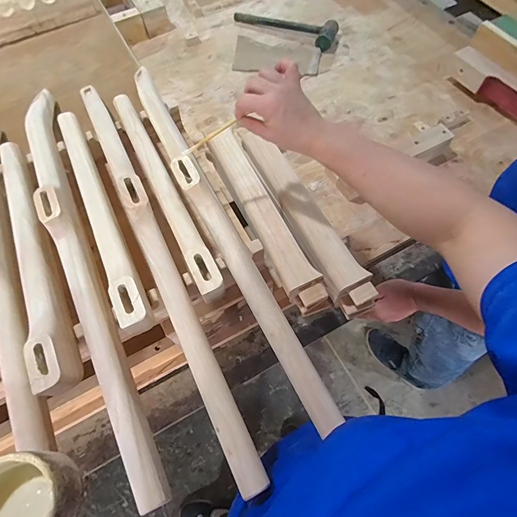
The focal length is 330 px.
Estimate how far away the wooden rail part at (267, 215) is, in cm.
59.7
